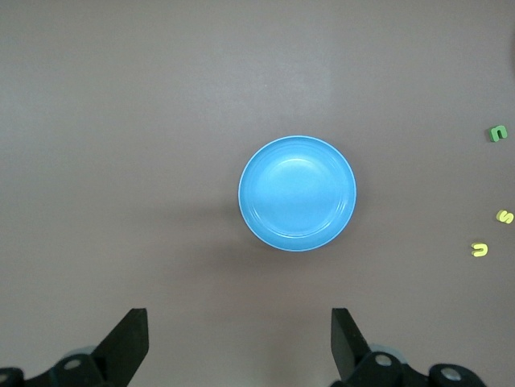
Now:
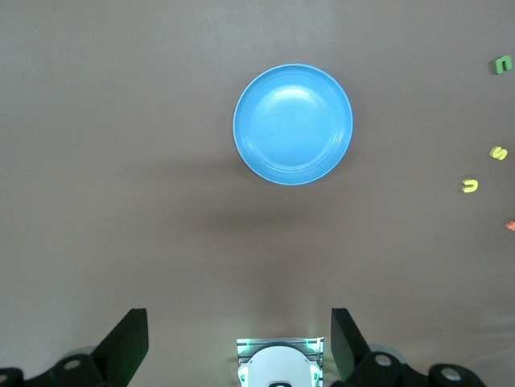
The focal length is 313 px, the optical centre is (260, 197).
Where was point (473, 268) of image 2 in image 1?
[494, 337]
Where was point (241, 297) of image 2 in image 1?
[245, 369]
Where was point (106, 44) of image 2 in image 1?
[120, 119]
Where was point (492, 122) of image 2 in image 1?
[495, 187]
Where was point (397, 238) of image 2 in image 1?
[409, 304]
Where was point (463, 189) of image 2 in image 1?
[473, 253]
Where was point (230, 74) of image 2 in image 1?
[236, 145]
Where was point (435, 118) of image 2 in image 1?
[438, 184]
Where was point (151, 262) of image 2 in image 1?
[153, 330]
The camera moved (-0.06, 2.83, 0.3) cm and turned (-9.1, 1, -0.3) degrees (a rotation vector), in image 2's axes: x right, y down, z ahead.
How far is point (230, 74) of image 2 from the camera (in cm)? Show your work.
In image 1: (236, 145)
Lens distortion: small
Without the rotation = (236, 145) rotated by (9.1, -1, 0.3) degrees = (230, 92)
Disparity in y = 92 - 74 = 18 px
Pixels from centre = 92 - 197 = -105 px
Depth = (focal length * move down - pixels from centre * move ahead) / disparity = (313 * 2.83 - (-105) * 0.3) / 18 = (885.79 - (-31.5)) / 18 = 917.29 / 18 = 51.0 cm
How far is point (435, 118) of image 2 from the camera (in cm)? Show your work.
In image 1: (438, 184)
Lens distortion: small
Without the rotation = (438, 184) rotated by (9.1, -1, 0.3) degrees = (434, 135)
Disparity in y = 135 - 118 = 17 px
Pixels from centre = 135 - 197 = -62 px
Depth = (focal length * move down - pixels from centre * move ahead) / disparity = (313 * 2.83 - (-62) * 0.3) / 17 = (885.79 - (-18.6)) / 17 = 904.39 / 17 = 53.2 cm
